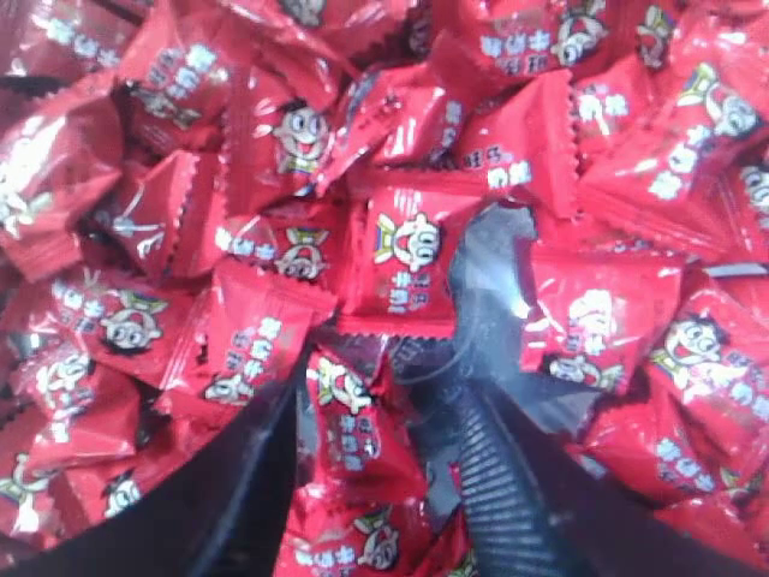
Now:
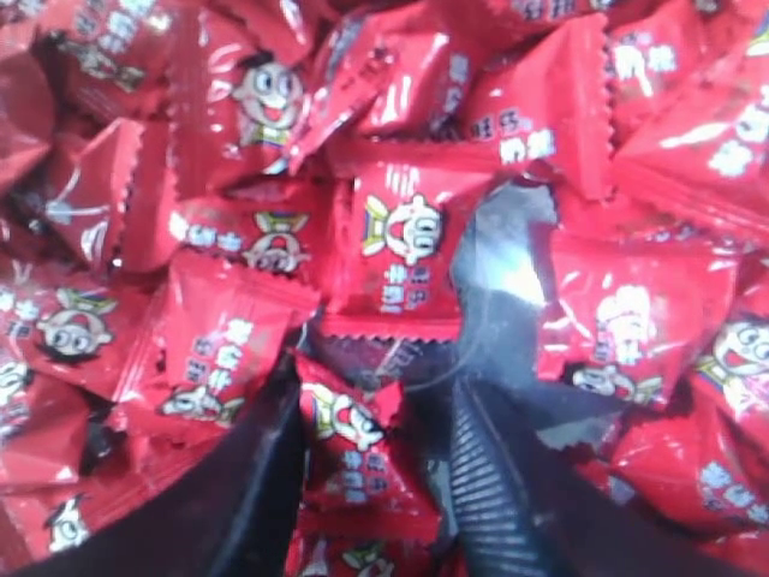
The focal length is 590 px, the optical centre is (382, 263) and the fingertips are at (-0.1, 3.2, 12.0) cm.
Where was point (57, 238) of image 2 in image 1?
[120, 249]
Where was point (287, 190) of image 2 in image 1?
[313, 210]
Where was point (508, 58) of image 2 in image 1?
[494, 103]
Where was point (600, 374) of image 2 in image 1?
[571, 363]
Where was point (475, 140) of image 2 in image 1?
[467, 169]
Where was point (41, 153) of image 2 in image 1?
[115, 178]
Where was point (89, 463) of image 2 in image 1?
[141, 440]
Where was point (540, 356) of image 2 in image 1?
[523, 351]
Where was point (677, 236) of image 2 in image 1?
[631, 248]
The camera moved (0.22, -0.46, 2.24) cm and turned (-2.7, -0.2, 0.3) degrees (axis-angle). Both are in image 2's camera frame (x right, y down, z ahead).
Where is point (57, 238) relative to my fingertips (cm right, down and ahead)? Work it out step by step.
In image 1: (120, 249)
Lens distortion: small
Corrected for the turn = (120, 249) rotated by (2.7, 0.2, -0.3) degrees = (122, 223)
Shift in x = 122 - 57 = 65 px
Pixels from centre = 122 - 382 = -260 px
Depth = (focal length × move right - pixels from centre × move ahead) / shift = (590 × 0.22 - (-260) × 2.24) / 65 = (129.8 - (-582.4)) / 65 = 712.2 / 65 = 11.0 cm
Right of the camera = (x - centre x) × depth / focal length = (57 - 382) × 11.0 / 590 = -6.1 cm
Down from the camera = (y - centre y) × depth / focal length = (238 - 263) × 11.0 / 590 = -0.5 cm
From the fingertips = (right, down, depth) - fingertips = (-6.1, -0.5, 11.0) - (-0.1, 3.2, 12.0) = (-6.0, -3.7, -1.0) cm
Is that point where the fingertips would close? no
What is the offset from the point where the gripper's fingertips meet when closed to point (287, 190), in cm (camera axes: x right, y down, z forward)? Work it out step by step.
In image 1: (313, 210)
Lens distortion: small
Corrected for the turn = (313, 210) rotated by (2.7, 0.2, -0.3) degrees = (314, 182)
Shift in x = 314 - 287 = 27 px
Pixels from centre = 314 - 382 = -68 px
Depth = (focal length × move right - pixels from centre × move ahead) / shift = (590 × 0.22 - (-68) × 2.24) / 27 = (129.8 - (-152.32)) / 27 = 282.12 / 27 = 10.4 cm
Right of the camera = (x - centre x) × depth / focal length = (287 - 382) × 10.4 / 590 = -1.7 cm
Down from the camera = (y - centre y) × depth / focal length = (190 - 263) × 10.4 / 590 = -1.3 cm
From the fingertips = (right, down, depth) - fingertips = (-1.7, -1.3, 10.4) - (-0.1, 3.2, 12.0) = (-1.6, -4.5, -1.6) cm
Is that point where the fingertips would close? no
